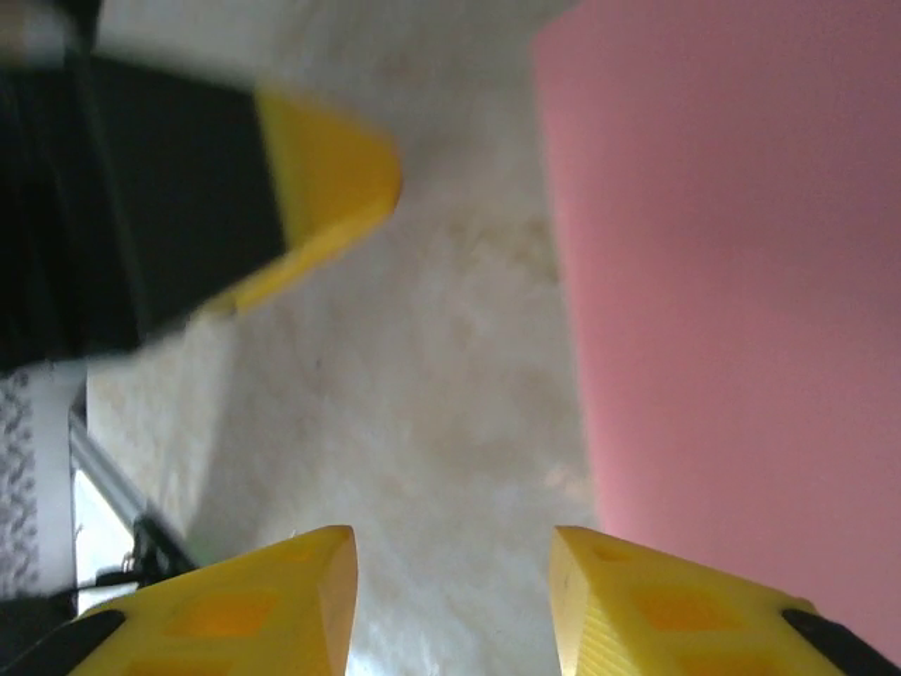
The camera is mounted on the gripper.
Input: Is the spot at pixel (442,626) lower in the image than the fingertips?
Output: yes
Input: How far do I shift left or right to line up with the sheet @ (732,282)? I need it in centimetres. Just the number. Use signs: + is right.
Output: +8
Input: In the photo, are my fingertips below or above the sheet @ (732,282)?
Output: below
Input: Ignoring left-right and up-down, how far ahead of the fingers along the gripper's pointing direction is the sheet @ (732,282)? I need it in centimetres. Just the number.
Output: 7
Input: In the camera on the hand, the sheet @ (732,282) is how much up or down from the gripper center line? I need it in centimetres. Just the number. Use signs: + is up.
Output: +2
